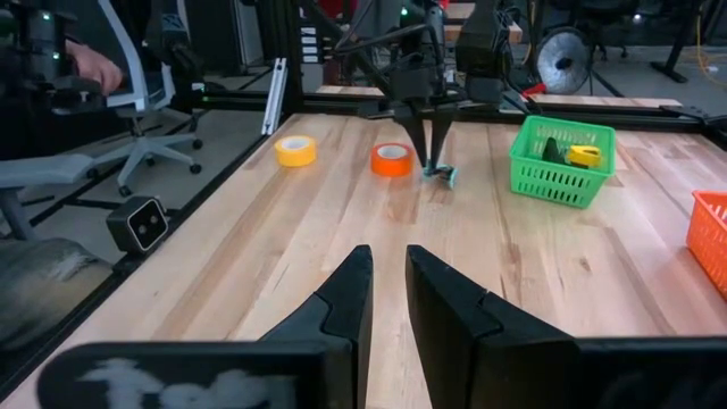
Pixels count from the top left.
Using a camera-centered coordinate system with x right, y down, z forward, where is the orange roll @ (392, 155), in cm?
4.6, -6.7, 54.1
